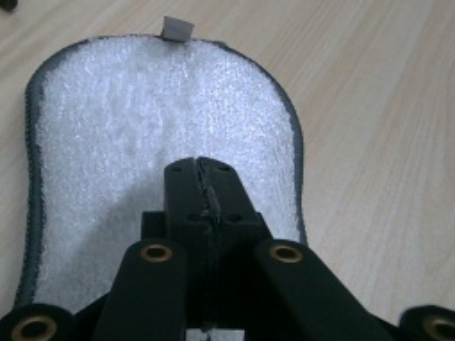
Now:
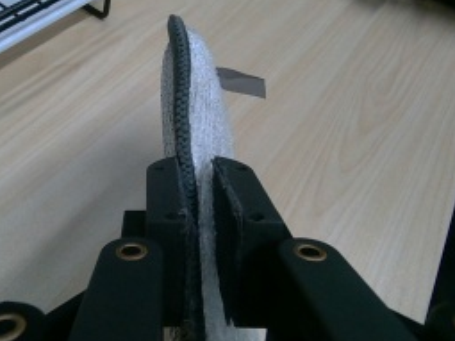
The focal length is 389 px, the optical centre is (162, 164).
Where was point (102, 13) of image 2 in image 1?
[7, 1]
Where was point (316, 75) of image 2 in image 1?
[372, 79]
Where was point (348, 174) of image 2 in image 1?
[440, 272]
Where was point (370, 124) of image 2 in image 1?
out of view
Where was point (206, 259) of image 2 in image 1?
moved
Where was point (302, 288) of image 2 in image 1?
on the gripper
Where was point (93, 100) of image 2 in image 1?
out of view
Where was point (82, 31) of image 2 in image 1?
out of view
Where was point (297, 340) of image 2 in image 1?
on the gripper
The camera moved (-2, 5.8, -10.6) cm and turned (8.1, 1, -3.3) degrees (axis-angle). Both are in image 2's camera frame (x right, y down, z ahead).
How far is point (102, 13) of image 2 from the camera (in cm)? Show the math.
Match in image 1: (7, 1)
Lens distortion: small
With the camera's turn undone = (7, 1) rotated by (-8.1, -1, 3.3) degrees = (15, 53)
Parallax in x = 15 − 102 = -87 px
Pixels from centre = 15 − 162 = -147 px
Depth = (focal length × move right − pixels from centre × move ahead) / parallax = (389 × (-2) − (-147) × (-10.6)) / (-87) = (-778 − 1558.2) / (-87) = -2336.2 / (-87) = 26.9 cm
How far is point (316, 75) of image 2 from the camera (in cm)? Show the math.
Match in image 1: (372, 79)
Lens distortion: small
With the camera's turn undone = (372, 79) rotated by (-8.1, -1, 3.3) degrees = (362, 147)
Parallax in y = 147 − 75 = 72 px
Pixels from centre = 147 − 164 = -17 px
Depth = (focal length × move down − pixels from centre × move ahead) / parallax = (389 × 5.8 − (-17) × (-10.6)) / 72 = (2256.2 − 180.2) / 72 = 2076 / 72 = 28.8 cm
